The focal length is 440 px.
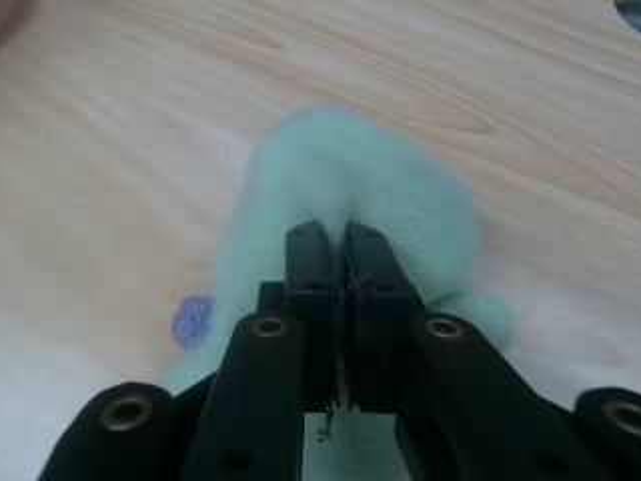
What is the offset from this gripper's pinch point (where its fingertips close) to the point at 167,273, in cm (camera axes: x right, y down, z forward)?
(-5.6, 0.3, 4.1)

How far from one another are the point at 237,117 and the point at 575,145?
135 mm

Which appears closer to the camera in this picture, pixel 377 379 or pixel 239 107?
pixel 377 379

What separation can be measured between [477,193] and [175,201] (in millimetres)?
115

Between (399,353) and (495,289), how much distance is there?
0.287ft

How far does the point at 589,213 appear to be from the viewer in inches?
6.43

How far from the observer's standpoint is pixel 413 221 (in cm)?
13.5

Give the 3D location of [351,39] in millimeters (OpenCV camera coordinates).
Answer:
(14, -91, 199)

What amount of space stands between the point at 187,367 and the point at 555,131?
16.3 centimetres

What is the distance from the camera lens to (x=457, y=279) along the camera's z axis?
0.457ft

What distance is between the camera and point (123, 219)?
16.2 centimetres

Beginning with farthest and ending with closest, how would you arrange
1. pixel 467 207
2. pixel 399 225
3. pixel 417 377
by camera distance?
1. pixel 467 207
2. pixel 399 225
3. pixel 417 377

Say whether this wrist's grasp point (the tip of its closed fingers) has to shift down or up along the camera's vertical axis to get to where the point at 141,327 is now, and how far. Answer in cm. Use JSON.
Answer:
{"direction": "down", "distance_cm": 2.2}

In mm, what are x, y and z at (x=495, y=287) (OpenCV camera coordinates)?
(59, 16, 151)

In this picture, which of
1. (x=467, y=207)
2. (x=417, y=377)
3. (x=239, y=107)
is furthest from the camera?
(x=239, y=107)

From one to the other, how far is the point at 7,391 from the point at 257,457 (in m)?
0.14

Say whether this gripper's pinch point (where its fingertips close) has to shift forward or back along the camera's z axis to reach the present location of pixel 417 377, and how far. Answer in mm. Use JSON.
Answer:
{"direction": "back", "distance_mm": 45}

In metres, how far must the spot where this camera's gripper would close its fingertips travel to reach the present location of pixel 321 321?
0.04

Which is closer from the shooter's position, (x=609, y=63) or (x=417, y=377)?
(x=417, y=377)

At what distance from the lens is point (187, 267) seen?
154mm

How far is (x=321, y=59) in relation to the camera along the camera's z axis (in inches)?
7.64

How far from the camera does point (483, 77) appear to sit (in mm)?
190

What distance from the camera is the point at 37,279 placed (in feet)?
0.50

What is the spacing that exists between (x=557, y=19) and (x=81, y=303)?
0.766ft

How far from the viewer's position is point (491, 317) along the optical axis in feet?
0.46

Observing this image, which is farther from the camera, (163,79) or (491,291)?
(163,79)

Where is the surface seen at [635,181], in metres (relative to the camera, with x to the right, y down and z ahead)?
(0.116, -0.022, 0.168)
